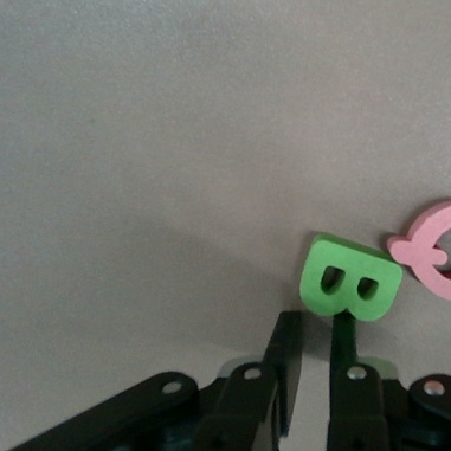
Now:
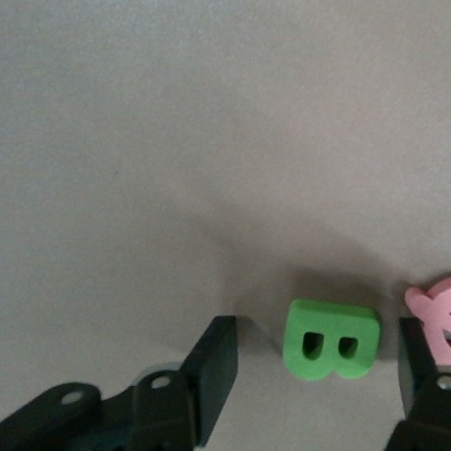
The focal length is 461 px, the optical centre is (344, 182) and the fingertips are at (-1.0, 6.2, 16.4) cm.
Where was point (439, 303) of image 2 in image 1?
[420, 240]
